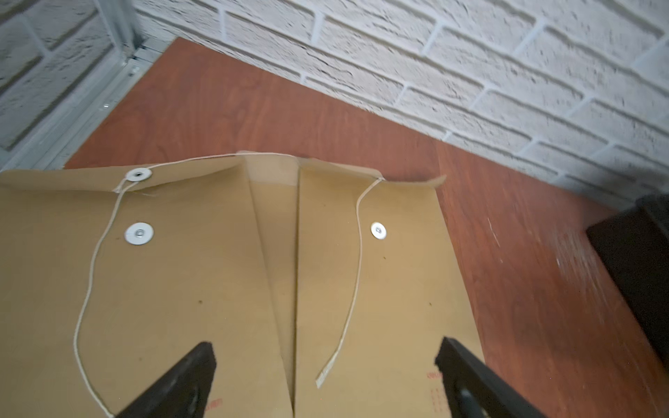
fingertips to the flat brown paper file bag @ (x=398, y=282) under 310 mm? yes
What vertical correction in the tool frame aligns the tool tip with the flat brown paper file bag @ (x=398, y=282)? down: 130 mm
